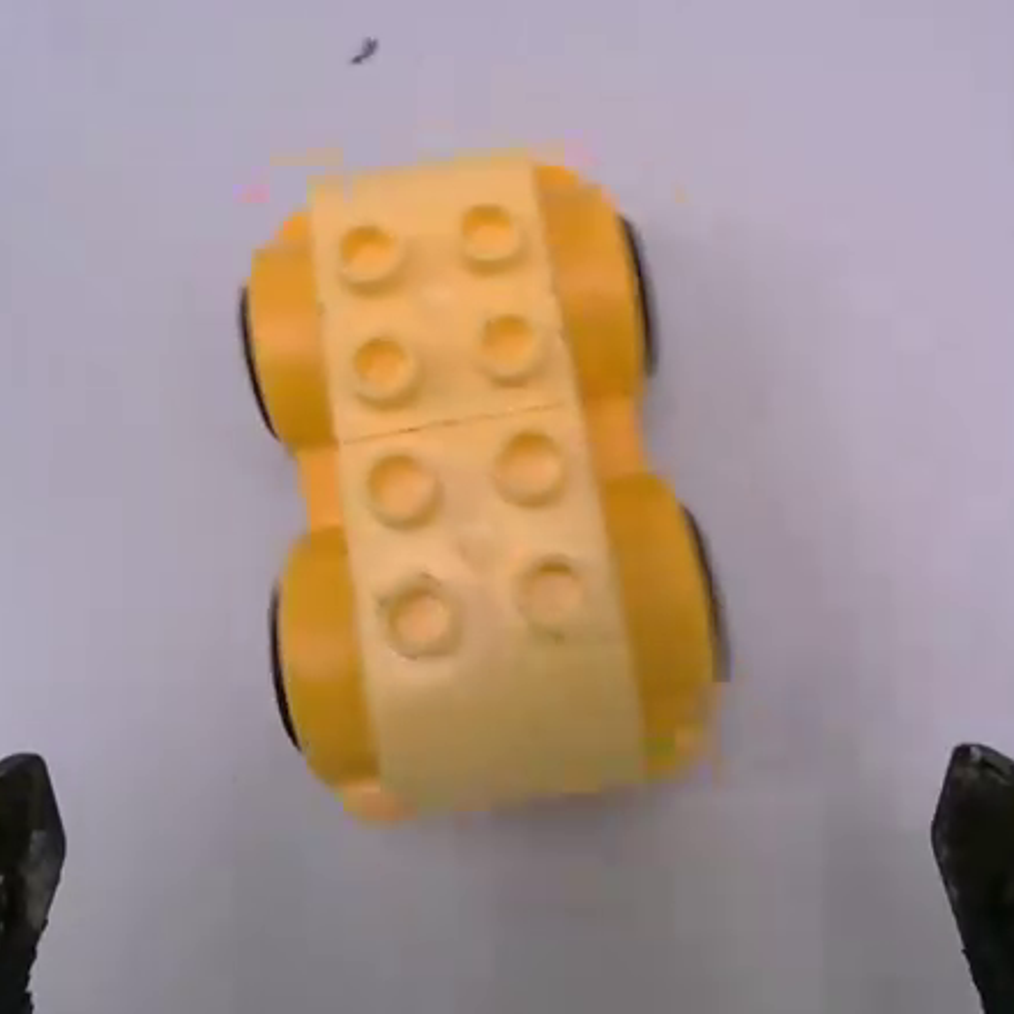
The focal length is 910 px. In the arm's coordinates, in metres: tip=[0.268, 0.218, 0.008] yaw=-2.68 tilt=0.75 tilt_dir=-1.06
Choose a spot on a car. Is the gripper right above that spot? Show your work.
Car: at (471, 487)
Going straight down, the gripper lands at: (508, 794)
Gap right in the picture: about -0.004 m
Gap up in the picture: about 0.037 m
Picture right, in the arm's axes = (cos(yaw), sin(yaw)) = (cos(-2.68), sin(-2.68)) = (-0.895, -0.445)
Picture up, in the arm's axes = (-sin(yaw), cos(yaw)) = (0.445, -0.895)
Move = gap right * picture right + gap up * picture up = -0.004 * (-0.895, -0.445) + 0.037 * (0.445, -0.895) = (0.020, -0.031) m
Target = tip + move = (0.268, 0.218) + (0.020, -0.031) = (0.288, 0.187) m
Length of the move = sqrt(0.020^2 + (-0.031)^2) = 0.037 m
Lined up (within 0.02 m)? 0.037 >= 0.02, so no
